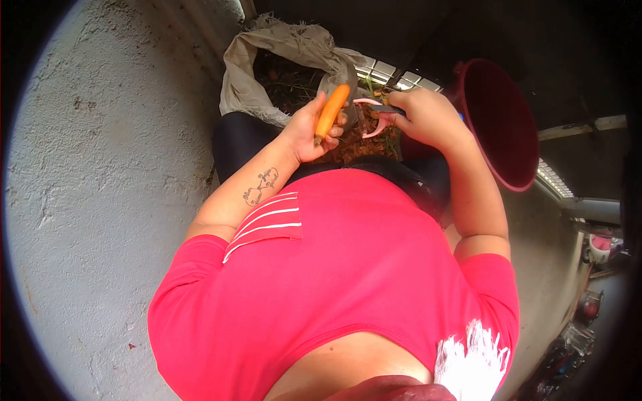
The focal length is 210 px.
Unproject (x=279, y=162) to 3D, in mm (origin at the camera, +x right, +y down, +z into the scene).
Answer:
(-69, -64, 328)

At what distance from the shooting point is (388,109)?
0.279 m

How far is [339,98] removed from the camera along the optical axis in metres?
0.329

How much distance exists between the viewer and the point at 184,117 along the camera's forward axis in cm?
56.4

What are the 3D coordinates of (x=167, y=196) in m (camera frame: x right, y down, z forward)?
(-0.539, -0.018, 0.570)

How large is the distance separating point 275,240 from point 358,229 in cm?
9.2

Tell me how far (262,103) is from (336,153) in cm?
40.6

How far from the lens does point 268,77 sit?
671 mm

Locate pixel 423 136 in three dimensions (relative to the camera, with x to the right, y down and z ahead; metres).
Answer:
(0.142, -0.092, 0.255)

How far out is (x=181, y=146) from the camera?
0.596 meters

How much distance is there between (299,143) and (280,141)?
3.0 centimetres

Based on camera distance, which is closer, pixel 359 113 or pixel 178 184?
pixel 359 113

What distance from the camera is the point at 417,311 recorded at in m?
0.166

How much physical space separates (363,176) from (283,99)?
0.516 m

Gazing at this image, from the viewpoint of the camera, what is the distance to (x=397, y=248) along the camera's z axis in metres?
0.216

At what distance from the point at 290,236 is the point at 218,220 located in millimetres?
175

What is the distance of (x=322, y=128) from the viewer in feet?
1.073

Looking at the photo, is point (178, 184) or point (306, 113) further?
point (178, 184)

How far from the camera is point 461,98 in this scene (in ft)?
1.290

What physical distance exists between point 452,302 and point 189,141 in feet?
2.834
